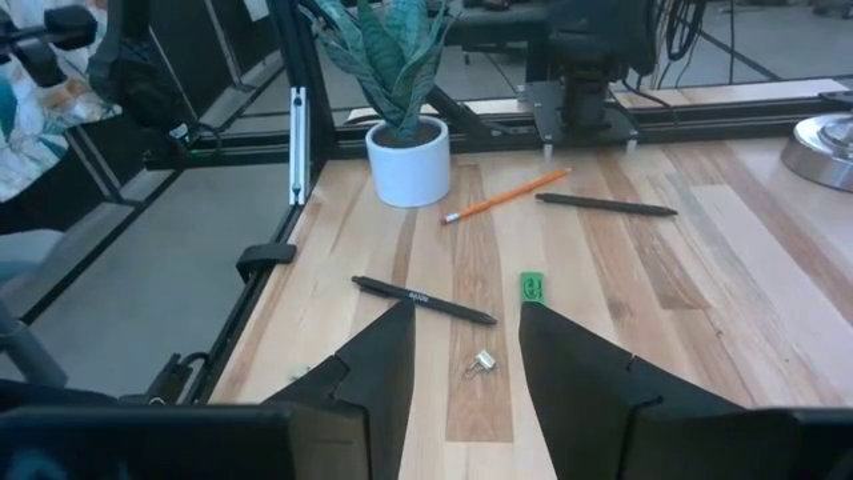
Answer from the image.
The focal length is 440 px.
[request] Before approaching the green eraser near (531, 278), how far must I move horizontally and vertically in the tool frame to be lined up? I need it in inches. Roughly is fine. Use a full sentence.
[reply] Move the gripper 3 in to the right and 4 in down.
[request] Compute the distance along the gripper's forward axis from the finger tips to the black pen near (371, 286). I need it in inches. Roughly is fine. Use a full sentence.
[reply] For the fingertips to be even with the black pen near (371, 286), the arm must advance 11 in.
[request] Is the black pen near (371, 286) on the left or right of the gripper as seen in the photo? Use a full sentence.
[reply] Relative to the end effector, the black pen near (371, 286) falls on the left.
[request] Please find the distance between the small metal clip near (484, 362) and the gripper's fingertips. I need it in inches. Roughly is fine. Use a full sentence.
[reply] The small metal clip near (484, 362) lies roughly 9 in from the fingertips.
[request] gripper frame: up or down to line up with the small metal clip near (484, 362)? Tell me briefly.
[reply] It's down in the gripper's frame.
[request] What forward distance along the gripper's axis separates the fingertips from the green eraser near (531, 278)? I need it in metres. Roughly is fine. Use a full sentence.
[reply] Along the tool axis, the green eraser near (531, 278) sits beyond the tool tip by 0.26 m.
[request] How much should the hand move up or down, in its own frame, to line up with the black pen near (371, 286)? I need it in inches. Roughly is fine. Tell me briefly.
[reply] Move 5 in down.
